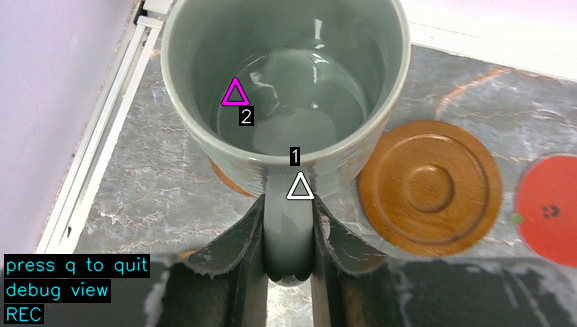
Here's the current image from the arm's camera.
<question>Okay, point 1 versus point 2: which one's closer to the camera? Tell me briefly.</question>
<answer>From the camera's viewpoint, the closer of point 1 and point 2 is point 1.</answer>
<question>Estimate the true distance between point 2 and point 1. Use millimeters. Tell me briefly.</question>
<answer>In the real scene, point 2 and point 1 are separated by 87 millimetres, point to point.</answer>
